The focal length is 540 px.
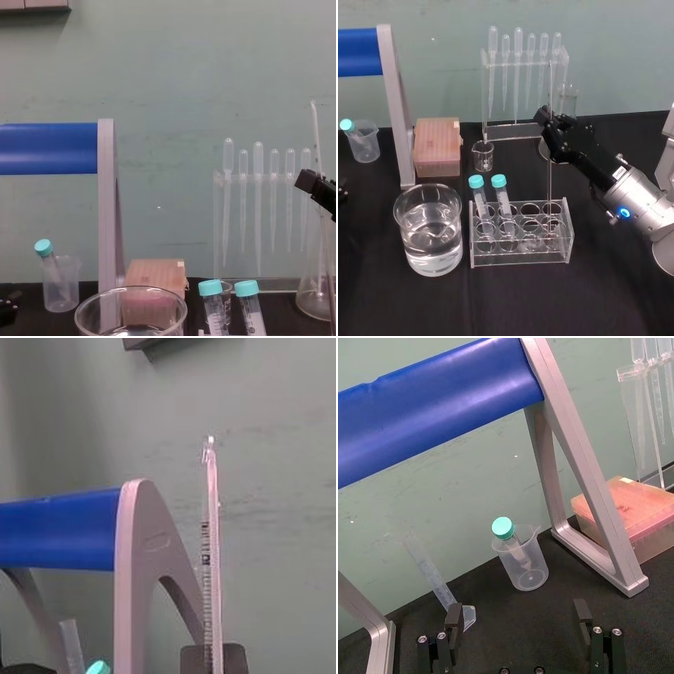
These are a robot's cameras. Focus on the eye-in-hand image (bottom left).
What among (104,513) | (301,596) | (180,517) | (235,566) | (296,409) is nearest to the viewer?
(104,513)

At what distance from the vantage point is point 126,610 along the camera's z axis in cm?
41.7

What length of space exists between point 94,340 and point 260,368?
40.7 centimetres

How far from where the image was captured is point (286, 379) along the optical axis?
0.743m

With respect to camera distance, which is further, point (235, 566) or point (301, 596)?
point (235, 566)

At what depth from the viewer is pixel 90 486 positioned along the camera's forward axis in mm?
1142

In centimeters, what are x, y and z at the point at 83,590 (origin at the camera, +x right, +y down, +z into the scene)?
(-18.9, 18.8, 121.5)

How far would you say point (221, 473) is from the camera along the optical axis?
34.16 inches

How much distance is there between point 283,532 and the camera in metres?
0.800

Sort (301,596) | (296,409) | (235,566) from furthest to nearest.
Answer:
(235,566)
(301,596)
(296,409)

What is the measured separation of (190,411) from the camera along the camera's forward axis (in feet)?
2.923

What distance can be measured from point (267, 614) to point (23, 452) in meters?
0.758

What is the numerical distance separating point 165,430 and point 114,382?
0.163 meters

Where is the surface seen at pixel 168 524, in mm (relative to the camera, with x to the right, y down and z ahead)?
(1, 14, 444)

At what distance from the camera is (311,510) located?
758mm

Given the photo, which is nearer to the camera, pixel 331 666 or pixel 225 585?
pixel 331 666

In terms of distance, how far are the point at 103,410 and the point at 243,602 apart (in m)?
0.464

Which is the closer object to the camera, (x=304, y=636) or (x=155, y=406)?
(x=304, y=636)

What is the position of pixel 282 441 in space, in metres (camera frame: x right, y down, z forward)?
(0.167, -0.094, 0.770)

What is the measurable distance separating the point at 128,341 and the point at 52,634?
50.4 centimetres

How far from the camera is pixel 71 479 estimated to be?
1.189 m

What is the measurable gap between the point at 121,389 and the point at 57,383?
0.708 feet

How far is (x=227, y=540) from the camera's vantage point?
2.919 feet
